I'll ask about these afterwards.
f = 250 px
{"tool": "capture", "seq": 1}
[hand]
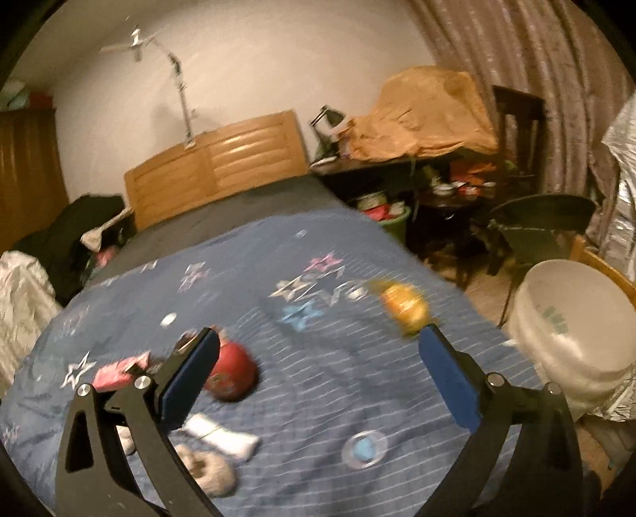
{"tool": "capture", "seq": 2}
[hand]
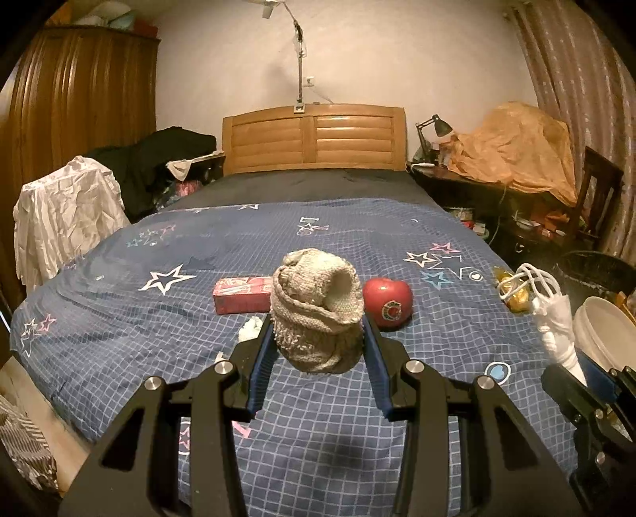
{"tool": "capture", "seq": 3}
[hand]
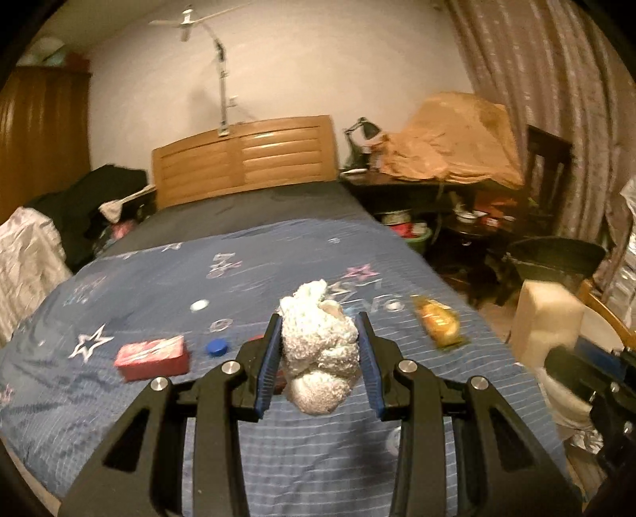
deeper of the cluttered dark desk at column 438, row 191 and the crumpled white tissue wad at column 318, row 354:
The cluttered dark desk
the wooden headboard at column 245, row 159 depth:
1672 mm
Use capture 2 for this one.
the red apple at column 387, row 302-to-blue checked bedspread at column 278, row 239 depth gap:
341 mm
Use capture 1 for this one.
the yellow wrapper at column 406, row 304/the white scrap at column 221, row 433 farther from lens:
The yellow wrapper
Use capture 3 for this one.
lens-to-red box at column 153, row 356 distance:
296 mm
